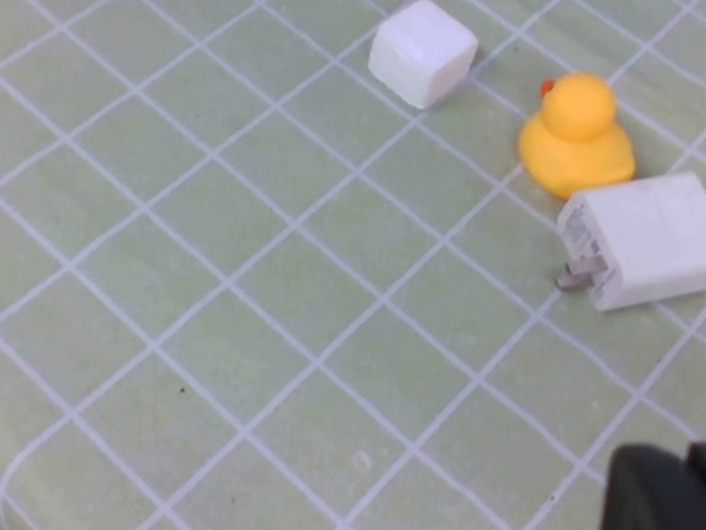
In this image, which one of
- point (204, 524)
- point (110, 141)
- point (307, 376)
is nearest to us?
point (204, 524)

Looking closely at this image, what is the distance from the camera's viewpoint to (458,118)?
1.544 ft

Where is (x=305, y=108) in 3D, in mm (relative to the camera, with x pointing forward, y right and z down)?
(458, -22, -72)

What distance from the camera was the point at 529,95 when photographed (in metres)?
0.49

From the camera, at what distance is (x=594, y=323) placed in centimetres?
42.4

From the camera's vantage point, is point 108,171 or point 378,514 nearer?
point 378,514

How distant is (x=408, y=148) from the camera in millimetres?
457

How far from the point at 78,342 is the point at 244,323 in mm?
65

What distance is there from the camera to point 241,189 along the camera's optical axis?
42.9 cm

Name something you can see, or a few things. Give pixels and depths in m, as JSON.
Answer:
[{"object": "charger", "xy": [645, 240], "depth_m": 0.411}]

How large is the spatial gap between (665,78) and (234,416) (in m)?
0.28

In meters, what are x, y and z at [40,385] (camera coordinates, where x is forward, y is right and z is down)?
(0.371, -0.117, 0.045)

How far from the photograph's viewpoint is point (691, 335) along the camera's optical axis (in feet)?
1.41

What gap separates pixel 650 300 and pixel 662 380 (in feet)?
0.11

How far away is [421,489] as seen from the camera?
37.6 cm

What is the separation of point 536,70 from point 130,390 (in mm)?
253

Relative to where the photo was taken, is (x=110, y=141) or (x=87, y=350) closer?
(x=87, y=350)

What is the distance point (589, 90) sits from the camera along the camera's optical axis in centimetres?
43.0
